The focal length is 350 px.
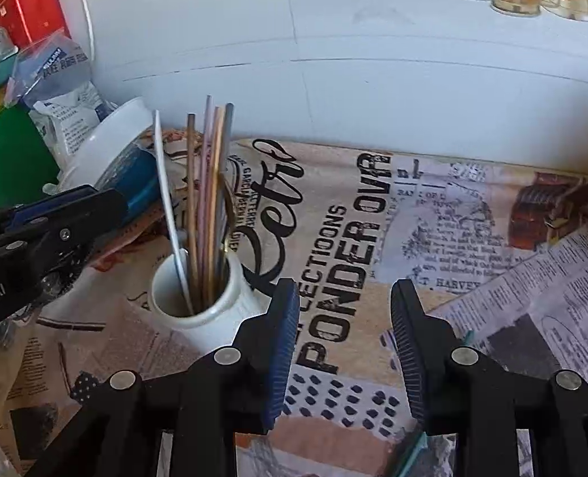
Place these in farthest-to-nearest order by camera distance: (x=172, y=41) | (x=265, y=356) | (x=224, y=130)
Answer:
1. (x=172, y=41)
2. (x=224, y=130)
3. (x=265, y=356)

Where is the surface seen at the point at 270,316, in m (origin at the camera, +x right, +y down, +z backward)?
(-0.007, 0.023, -0.101)

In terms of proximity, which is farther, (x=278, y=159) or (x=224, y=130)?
(x=278, y=159)

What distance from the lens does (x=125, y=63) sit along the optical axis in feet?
1.539

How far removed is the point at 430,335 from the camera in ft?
0.285

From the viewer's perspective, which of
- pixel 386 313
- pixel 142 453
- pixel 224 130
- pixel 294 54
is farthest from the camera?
pixel 294 54

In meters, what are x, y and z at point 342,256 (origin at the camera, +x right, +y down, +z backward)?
(0.055, 0.021, -0.395)

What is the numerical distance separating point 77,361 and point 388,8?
0.550 metres

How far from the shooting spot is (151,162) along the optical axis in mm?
479

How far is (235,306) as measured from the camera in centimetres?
28.6

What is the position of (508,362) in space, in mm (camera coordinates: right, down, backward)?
(195, 122, -268)

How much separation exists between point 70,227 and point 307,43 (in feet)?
1.109

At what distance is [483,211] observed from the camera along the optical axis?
38.9 centimetres

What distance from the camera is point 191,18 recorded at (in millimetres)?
376

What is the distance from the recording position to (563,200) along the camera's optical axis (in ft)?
1.173

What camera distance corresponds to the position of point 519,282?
0.317 meters

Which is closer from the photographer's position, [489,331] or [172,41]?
[489,331]

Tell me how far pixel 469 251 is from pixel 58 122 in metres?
0.544

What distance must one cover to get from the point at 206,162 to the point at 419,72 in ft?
0.807

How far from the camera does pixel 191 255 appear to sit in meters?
0.318

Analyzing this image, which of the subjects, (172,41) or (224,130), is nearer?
(224,130)

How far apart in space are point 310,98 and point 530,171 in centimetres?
29.0

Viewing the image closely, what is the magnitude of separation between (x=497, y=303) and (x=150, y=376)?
0.376 meters
